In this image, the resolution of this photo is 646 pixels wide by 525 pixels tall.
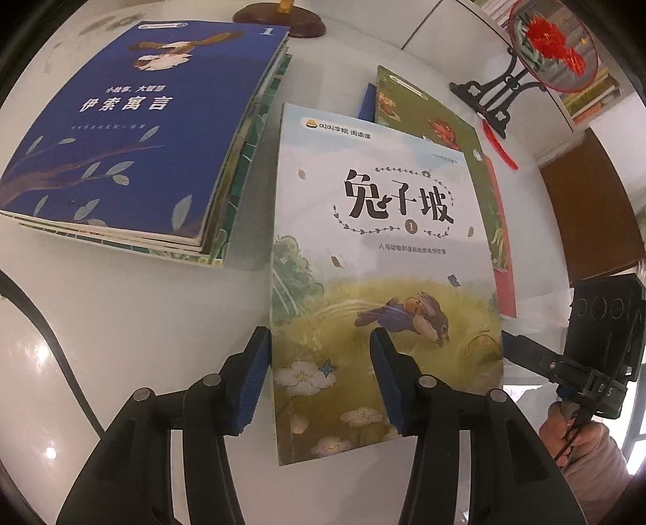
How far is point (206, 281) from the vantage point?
0.391 feet

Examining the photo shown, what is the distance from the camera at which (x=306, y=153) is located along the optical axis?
0.464 feet

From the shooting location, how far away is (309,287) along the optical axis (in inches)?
4.89

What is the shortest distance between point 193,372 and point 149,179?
0.093 metres

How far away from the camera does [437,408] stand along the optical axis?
0.060m

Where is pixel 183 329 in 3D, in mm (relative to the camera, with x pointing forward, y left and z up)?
(109, 69, -30)

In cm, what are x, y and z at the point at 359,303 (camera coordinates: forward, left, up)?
(12.9, -2.0, -1.8)

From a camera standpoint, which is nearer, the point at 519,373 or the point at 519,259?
the point at 519,373

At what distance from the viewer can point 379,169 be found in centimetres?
15.3

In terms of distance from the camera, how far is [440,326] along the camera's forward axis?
0.139m

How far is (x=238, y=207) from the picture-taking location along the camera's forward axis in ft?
0.401

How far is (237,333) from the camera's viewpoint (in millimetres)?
118

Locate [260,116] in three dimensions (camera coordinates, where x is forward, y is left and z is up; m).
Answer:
(0.139, 0.040, 0.101)

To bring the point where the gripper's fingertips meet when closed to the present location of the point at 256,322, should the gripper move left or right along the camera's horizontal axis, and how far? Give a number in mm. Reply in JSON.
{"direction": "left", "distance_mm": 33}

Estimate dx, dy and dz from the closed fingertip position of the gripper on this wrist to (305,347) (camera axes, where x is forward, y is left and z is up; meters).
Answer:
(-0.013, 0.007, -0.004)

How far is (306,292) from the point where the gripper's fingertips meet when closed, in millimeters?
25

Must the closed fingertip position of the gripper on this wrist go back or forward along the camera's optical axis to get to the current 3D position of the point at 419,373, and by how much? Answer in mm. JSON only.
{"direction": "back", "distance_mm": 49}

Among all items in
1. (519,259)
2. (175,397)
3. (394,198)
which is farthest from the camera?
(519,259)

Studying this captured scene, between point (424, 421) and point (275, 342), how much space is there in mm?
76

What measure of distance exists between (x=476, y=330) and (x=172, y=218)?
0.188 meters

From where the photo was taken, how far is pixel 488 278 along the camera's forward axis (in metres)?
0.160

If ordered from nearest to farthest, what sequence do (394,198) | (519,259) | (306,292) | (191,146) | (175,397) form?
(175,397) < (191,146) < (306,292) < (394,198) < (519,259)

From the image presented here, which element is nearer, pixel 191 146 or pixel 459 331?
pixel 191 146

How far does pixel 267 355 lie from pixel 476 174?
27.0 cm

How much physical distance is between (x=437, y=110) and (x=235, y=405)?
13.18 inches

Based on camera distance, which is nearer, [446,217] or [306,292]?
[306,292]

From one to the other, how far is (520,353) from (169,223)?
21.0cm
